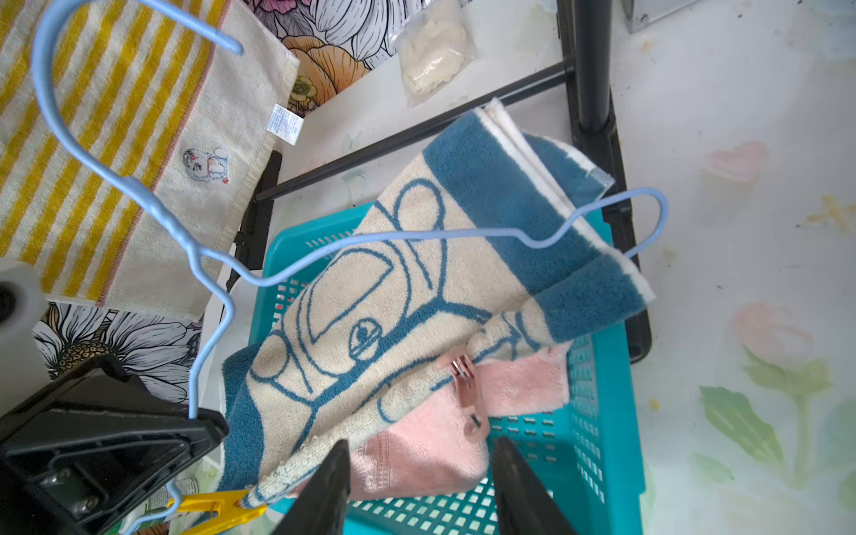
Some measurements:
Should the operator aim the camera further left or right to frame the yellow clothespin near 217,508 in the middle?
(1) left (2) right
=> 1
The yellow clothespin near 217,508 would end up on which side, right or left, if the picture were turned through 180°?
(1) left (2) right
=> 2
